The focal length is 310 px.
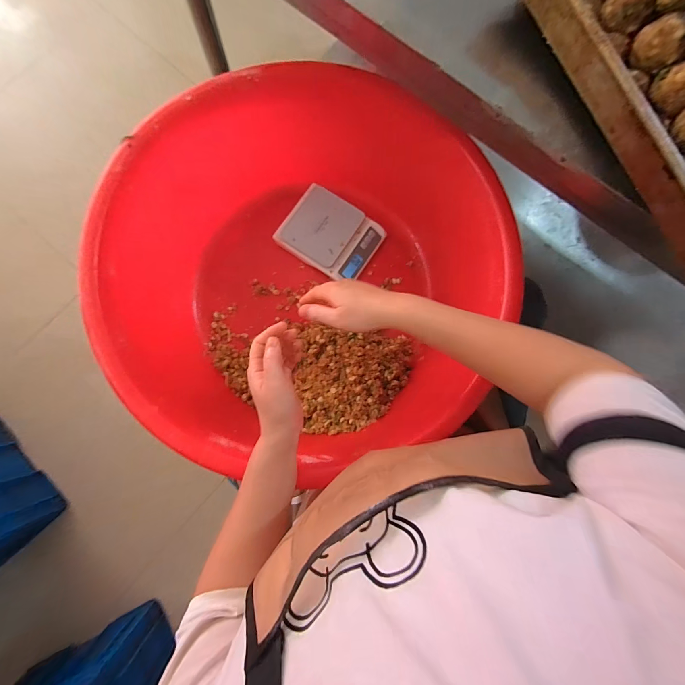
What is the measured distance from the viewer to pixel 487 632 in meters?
0.158

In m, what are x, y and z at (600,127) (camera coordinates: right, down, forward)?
(0.271, -0.226, 0.327)

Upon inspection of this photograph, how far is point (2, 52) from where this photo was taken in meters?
1.118

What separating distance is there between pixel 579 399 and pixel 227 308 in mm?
568

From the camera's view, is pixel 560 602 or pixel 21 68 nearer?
pixel 560 602

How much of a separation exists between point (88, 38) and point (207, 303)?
139.5 centimetres

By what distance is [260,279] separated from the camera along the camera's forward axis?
635mm

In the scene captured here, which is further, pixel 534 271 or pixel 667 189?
pixel 534 271

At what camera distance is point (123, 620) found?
3.038 ft

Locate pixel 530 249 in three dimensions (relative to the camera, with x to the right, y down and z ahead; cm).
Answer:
(61.2, -30.4, 101.5)

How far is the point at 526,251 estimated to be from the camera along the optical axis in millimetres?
1025

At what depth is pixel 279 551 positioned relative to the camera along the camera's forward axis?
0.274 metres

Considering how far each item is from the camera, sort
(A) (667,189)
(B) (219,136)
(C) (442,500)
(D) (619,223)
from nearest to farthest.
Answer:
(C) (442,500)
(A) (667,189)
(D) (619,223)
(B) (219,136)

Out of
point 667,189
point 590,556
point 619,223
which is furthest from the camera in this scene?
point 619,223

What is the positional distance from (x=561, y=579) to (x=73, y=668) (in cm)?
126.0

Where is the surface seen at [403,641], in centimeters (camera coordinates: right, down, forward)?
(3.3, 16.2, 16.9)

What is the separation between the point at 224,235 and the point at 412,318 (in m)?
0.459

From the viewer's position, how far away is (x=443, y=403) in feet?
1.523

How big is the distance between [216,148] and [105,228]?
0.232 m

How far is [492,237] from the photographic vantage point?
488 millimetres

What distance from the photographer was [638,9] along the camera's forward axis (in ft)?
0.941

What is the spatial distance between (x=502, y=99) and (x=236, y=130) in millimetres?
418

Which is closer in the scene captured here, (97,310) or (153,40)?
(97,310)
